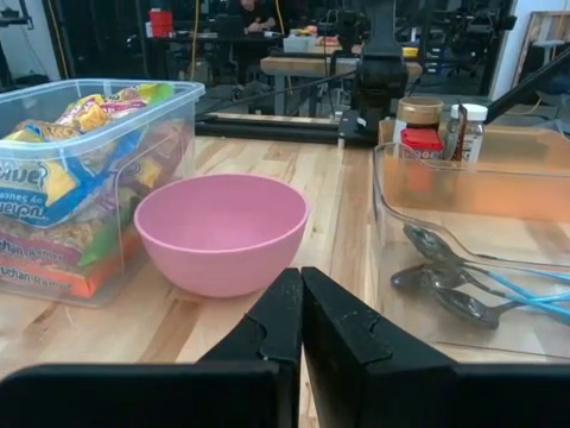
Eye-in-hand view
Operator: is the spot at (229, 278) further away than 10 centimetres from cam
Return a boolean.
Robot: true
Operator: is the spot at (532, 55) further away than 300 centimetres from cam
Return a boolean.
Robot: true
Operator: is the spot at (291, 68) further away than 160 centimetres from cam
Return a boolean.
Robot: true
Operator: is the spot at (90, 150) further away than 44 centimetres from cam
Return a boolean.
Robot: false
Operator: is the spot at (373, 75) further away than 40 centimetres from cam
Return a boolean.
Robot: true
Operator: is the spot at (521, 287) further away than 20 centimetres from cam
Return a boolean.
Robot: true
